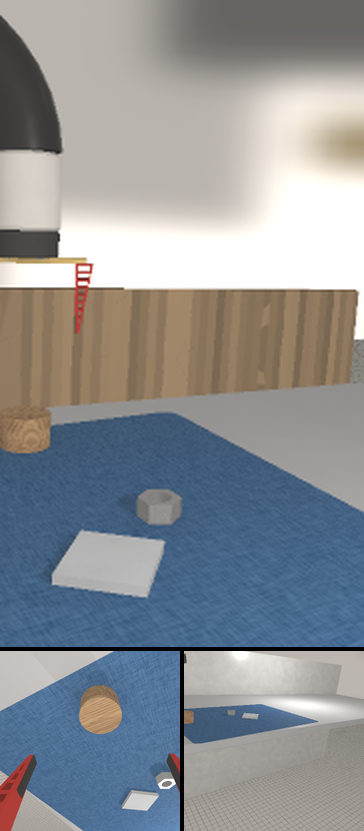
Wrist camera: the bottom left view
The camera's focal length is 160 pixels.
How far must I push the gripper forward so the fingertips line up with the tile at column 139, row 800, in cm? Roughly 12.2 centimetres ahead of the tips.
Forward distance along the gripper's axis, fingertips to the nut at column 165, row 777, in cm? The nut at column 165, row 777: 11.4 centimetres.
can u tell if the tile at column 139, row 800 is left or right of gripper Right for the tile at column 139, row 800.
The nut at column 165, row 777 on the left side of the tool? No
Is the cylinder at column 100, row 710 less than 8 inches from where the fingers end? Yes
